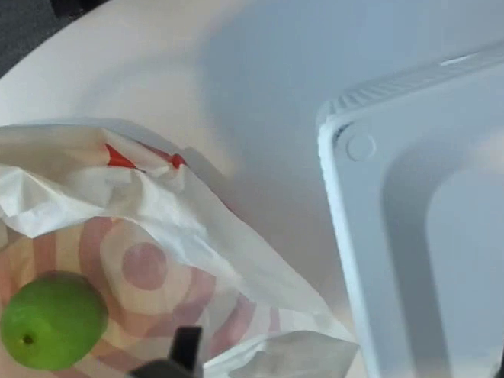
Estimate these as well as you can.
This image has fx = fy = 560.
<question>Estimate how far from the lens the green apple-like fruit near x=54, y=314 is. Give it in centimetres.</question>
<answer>roughly 46.7 centimetres</answer>
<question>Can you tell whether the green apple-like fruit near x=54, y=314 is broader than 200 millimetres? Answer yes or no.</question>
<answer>no</answer>
